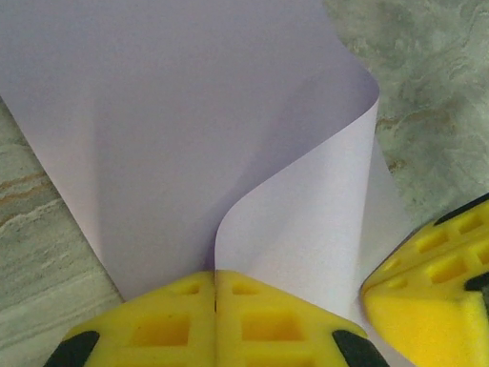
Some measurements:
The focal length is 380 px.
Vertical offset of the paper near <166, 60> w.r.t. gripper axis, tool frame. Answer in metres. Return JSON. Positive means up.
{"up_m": 0.052}
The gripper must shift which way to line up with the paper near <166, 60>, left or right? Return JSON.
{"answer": "left"}
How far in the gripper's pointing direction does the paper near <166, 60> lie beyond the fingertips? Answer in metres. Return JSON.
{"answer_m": 0.025}
